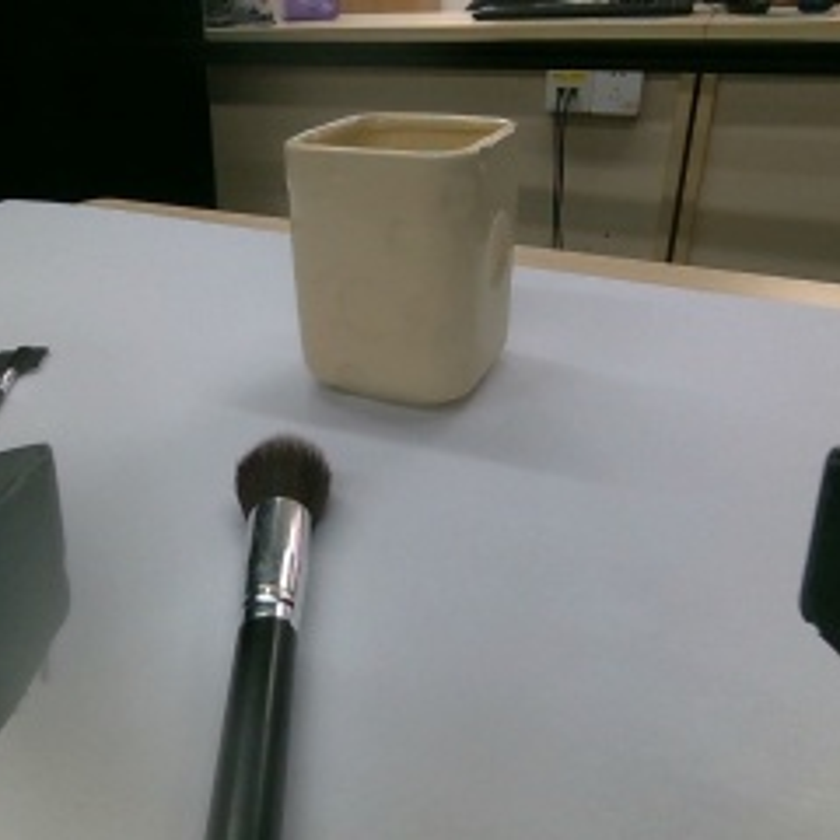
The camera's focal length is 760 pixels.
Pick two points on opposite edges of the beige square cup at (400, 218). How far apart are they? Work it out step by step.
Actual size ≈ 13.3 cm
Opposite edges: (400, 113), (400, 400)
Size in pixels = 400 − 113 = 287 px
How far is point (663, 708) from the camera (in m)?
0.194
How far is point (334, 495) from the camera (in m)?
0.280
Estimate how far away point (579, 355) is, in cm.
36.9
